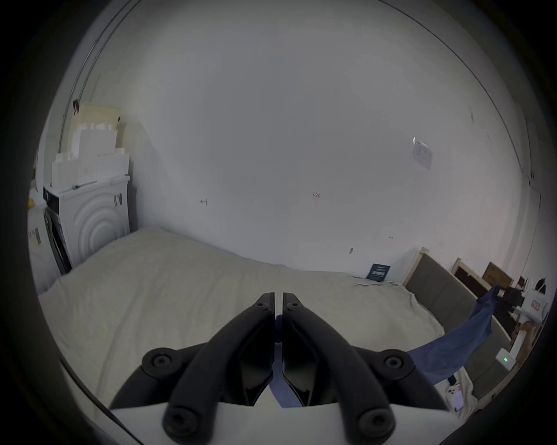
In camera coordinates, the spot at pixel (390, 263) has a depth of 104 centimeters.
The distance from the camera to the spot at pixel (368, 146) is 80 centimeters.
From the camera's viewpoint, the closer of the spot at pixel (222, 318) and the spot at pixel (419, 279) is the spot at pixel (222, 318).
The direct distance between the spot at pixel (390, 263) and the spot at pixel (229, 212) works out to 120 centimeters.
